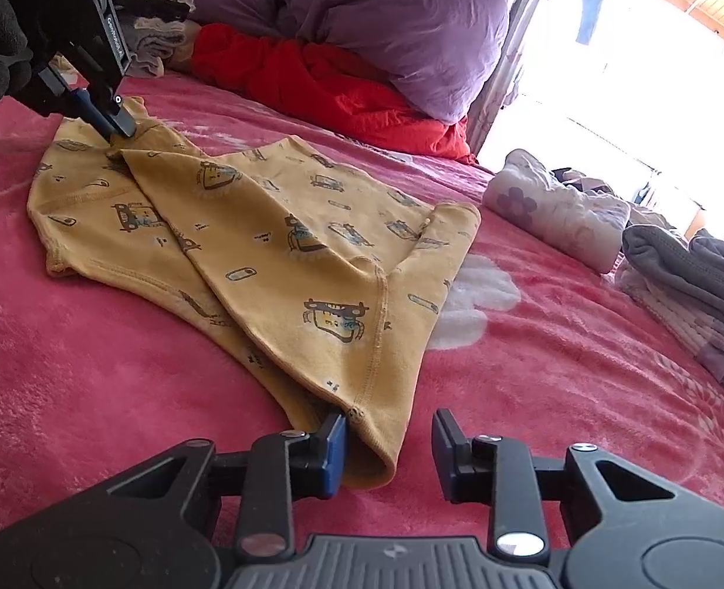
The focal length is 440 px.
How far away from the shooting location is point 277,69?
64.2 cm

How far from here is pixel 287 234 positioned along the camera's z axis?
0.703 ft

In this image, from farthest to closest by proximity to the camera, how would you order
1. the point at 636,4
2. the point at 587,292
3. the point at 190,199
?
the point at 636,4 > the point at 587,292 > the point at 190,199

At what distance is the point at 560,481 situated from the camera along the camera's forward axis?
0.272ft

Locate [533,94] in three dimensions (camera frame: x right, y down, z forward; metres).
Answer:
(1.287, -1.556, 2.925)

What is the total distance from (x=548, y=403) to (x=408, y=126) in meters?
0.633

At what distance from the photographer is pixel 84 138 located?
288mm

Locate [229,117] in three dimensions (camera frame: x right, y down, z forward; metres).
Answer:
(-0.163, -0.217, 0.488)

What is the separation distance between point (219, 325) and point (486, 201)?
18.21 inches

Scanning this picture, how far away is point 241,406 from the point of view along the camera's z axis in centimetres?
15.4

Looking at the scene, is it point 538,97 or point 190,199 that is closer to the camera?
point 190,199

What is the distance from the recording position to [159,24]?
0.497 metres

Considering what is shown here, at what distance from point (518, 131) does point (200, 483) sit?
3.485m

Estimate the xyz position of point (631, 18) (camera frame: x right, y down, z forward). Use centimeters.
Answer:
(198.1, -213.8, 234.9)

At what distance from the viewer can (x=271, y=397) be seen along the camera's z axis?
16.3 cm

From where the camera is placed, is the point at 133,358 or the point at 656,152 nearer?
the point at 133,358

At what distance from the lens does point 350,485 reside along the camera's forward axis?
13.8 centimetres

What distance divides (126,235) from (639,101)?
138.67 inches

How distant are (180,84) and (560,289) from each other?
23.71 inches

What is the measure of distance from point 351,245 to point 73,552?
0.859 feet

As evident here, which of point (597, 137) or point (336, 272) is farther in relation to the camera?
point (597, 137)

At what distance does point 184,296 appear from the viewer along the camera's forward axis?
18.6cm

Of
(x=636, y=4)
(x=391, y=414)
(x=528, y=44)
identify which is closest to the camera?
(x=391, y=414)
